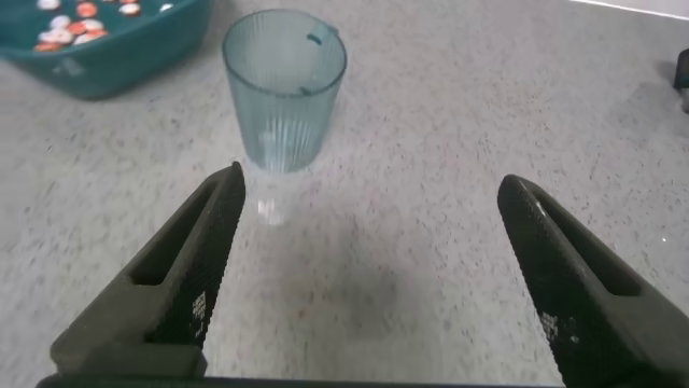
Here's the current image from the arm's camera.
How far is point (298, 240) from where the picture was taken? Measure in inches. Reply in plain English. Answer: From the lens, point (298, 240) is about 11.5 inches away.
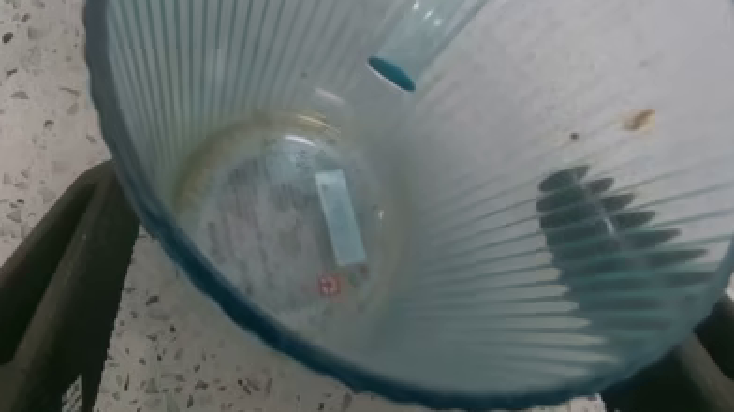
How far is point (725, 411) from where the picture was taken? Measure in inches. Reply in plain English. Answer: From the lens, point (725, 411) is about 3.2 inches away.
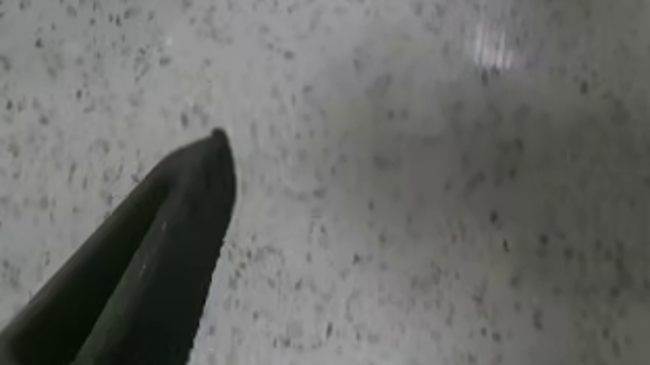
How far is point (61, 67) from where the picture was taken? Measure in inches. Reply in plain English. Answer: From the lens, point (61, 67) is about 9.6 inches away.
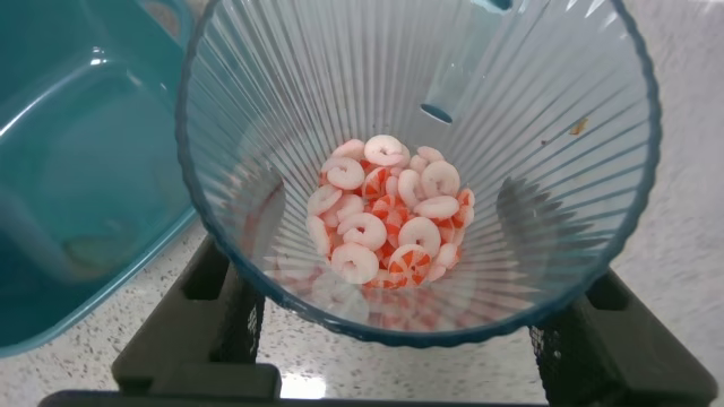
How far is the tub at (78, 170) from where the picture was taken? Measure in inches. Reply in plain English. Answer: From the lens, the tub at (78, 170) is about 10.8 inches away.
